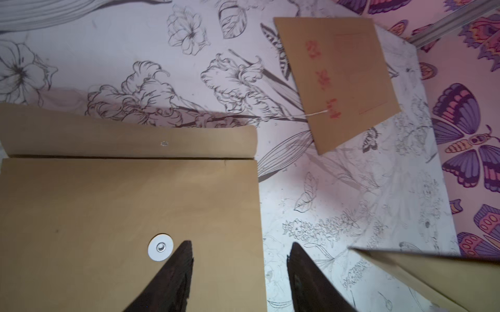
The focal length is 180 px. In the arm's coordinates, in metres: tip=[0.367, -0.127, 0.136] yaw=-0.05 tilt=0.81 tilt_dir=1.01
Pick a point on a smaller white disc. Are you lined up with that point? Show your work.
Smaller white disc: at (160, 247)
Spot straight below the gripper: (194, 222)
Offset right in the picture ≈ -0.033 m
Offset up in the picture ≈ -0.021 m
Picture right, in the arm's axes = (cos(yaw), sin(yaw)) = (cos(-0.05), sin(-0.05)) = (0.999, -0.050)
Picture up, in the arm's axes = (-sin(yaw), cos(yaw)) = (0.050, 0.999)
Move = offset right × picture right + offset up × picture up = -0.033 × (0.999, -0.050) + (-0.021) × (0.050, 0.999) = (-0.034, -0.019) m
New position = tip + move = (0.367, -0.127) + (-0.034, -0.019) = (0.333, -0.146) m
Distance to move = √((-0.034)² + (-0.019)²) = 0.039 m
Lined up (within 0.02 m)? 0.039 ≥ 0.02, so no
